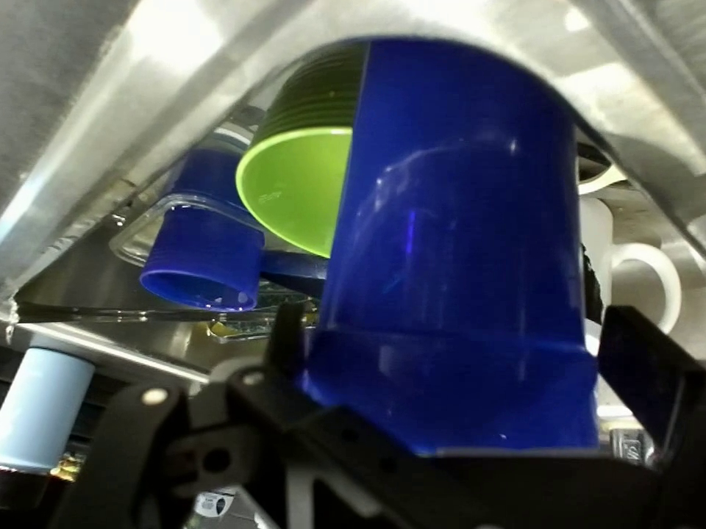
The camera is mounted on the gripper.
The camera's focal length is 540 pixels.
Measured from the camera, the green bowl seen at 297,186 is 29.7 centimetres away.
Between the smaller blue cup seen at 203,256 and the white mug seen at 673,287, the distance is 29.7 centimetres.
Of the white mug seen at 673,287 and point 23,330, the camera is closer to the white mug seen at 673,287.
